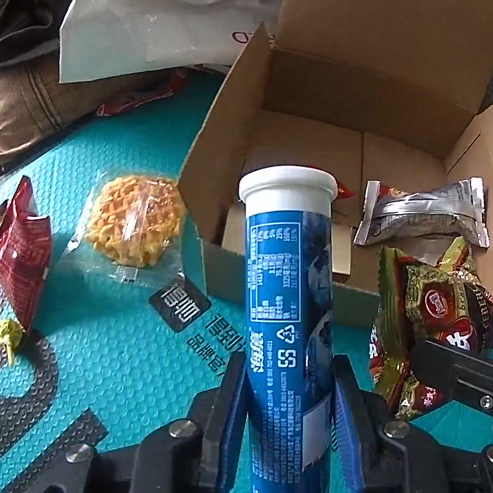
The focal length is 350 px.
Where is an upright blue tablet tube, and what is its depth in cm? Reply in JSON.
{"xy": [288, 345], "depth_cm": 9.9}
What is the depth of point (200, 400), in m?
0.093
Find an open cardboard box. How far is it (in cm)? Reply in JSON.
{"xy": [400, 80], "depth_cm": 30.2}
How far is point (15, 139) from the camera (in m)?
0.285
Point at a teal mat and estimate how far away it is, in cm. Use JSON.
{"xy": [107, 373], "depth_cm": 22.5}
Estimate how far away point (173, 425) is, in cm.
7.9
